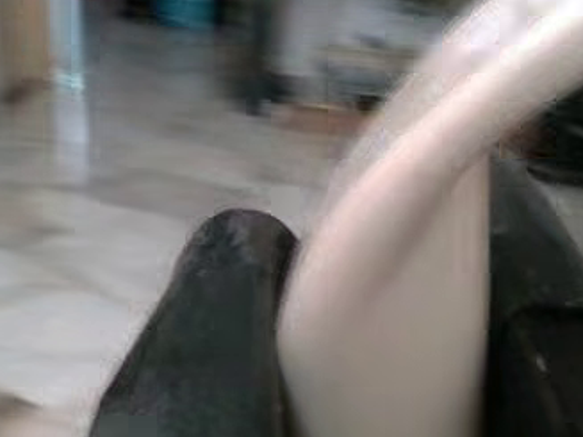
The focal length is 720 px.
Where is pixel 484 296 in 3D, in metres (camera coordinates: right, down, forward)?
(0.017, 0.007, 0.064)

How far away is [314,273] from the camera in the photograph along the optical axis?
61mm

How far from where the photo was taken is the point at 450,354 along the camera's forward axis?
0.062 m

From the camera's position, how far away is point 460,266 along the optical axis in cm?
6.0

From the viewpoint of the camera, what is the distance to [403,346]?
61 millimetres

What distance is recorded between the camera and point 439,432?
0.065 m

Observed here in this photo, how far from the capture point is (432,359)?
6.2cm

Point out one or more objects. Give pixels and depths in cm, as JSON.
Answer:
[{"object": "dustpan handle", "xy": [414, 405], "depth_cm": 6.3}]

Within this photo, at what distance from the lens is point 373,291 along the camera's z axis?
0.059 m

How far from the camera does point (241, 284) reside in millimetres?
72

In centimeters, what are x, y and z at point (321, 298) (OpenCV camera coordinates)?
(0.2, 0.7, 6.1)
